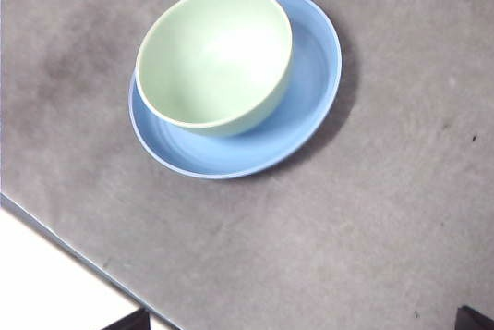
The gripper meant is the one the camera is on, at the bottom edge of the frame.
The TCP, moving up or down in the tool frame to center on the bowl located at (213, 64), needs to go 6.7 cm up.
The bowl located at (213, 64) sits 34.2 cm from the gripper's fingertips.
